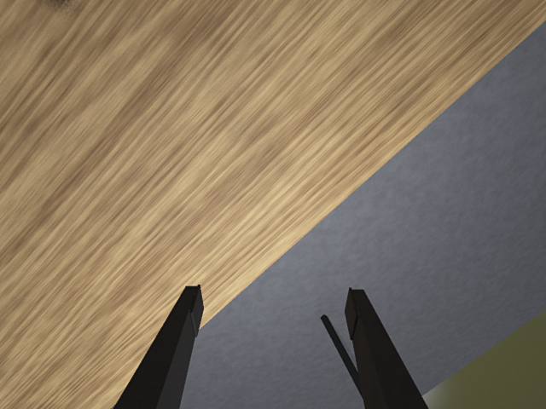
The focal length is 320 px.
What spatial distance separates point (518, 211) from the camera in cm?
209.1

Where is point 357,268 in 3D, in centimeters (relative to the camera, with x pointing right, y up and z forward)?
(50.1, -38.0, 187.2)

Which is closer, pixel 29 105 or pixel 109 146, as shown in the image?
pixel 29 105

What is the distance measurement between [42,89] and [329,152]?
22.2 cm

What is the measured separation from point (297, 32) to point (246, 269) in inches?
9.21

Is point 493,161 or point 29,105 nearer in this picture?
point 29,105

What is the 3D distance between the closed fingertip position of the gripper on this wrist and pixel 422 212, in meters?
1.829

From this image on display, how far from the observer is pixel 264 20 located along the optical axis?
218 mm

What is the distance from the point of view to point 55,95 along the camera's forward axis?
0.204 m

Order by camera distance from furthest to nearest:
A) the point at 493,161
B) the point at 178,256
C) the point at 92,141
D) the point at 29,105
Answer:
the point at 493,161 → the point at 178,256 → the point at 92,141 → the point at 29,105

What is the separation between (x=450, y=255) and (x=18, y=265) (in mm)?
2349

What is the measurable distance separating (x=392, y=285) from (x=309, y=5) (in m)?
2.139

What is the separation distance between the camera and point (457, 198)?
180.5cm

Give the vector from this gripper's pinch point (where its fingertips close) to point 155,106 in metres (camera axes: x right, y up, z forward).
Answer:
(-0.084, 0.113, 0.081)

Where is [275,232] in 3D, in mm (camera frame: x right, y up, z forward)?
(2, -29, 331)

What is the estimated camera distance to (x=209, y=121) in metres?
0.244

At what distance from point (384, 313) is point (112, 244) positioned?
234.0 centimetres

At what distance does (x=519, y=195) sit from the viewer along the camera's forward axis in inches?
78.25

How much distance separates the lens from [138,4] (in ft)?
0.628

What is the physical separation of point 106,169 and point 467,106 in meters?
1.625

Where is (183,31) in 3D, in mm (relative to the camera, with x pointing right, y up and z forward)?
(-58, 113, 206)

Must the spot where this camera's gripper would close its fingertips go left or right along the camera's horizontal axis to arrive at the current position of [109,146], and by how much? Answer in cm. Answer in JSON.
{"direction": "left", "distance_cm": 12.0}

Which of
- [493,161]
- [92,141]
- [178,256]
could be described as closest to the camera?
[92,141]

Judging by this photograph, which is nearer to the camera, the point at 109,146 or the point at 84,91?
the point at 84,91

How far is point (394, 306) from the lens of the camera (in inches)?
89.28

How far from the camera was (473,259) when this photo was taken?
2258mm
